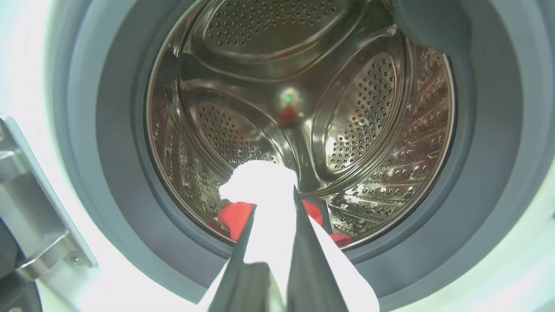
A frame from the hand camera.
how far behind point (x=448, y=281), depth-wise, is point (x=101, y=275)?
approx. 1.2 inches
Camera-to-point (x=63, y=294) range?
approx. 8.3 inches
Is point (x=91, y=291) less than 5.4 inches from the camera? (yes/no)
no
the depth at point (x=167, y=284)?
approx. 8.7 inches
Would you say point (x=97, y=241) sits under 4.6 inches away from the camera? (yes/no)
no
distance camera point (x=153, y=292)
approx. 9.0 inches
